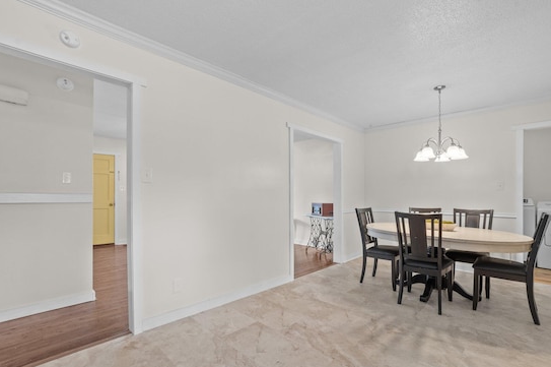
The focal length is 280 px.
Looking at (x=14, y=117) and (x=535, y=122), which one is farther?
(x=535, y=122)

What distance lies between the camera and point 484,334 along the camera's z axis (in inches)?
85.3

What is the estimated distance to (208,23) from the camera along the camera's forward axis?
216 centimetres

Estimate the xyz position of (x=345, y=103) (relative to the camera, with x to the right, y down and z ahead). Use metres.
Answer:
(0.96, -1.09, 3.88)

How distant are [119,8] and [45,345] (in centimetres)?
250

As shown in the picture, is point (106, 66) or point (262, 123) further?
point (262, 123)

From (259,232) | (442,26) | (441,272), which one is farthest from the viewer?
(259,232)

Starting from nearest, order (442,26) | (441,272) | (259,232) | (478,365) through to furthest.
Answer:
(478,365), (442,26), (441,272), (259,232)

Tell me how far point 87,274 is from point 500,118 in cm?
556

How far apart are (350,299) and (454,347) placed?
1084 millimetres

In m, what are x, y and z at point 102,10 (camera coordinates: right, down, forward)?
(-1.18, -1.18, 2.02)

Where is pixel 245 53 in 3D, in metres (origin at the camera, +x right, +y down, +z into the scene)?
(-0.27, -1.16, 2.59)

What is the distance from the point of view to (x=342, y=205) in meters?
4.65

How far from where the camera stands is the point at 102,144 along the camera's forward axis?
6161 millimetres

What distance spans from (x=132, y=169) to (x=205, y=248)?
998mm

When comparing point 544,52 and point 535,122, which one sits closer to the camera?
point 544,52

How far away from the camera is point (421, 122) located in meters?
4.61

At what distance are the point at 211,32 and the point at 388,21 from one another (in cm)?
133

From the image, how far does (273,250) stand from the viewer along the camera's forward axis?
3.47 metres

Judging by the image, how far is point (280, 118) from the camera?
3639mm

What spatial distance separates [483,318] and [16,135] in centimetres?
457

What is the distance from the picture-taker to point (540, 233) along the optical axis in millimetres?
2364

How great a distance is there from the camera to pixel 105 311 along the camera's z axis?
8.98 ft
